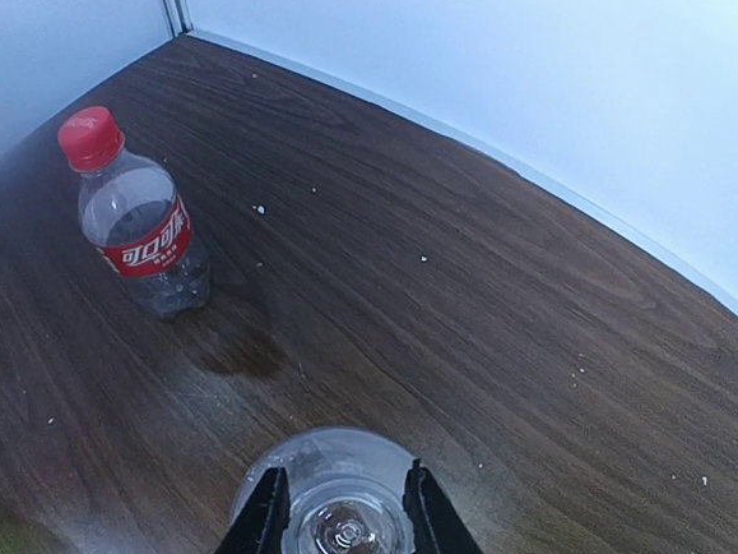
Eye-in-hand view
### After mirroring the image top-to-bottom, is the red cap at 91,137 on the left or right side?
left

### If only the gripper can be moved, which way, right or left, should it go in the camera image to line up with the bottle at 133,216?
left

### Sweeping right in the camera image, does the gripper travel away from or toward the bottle at 133,216?
away from

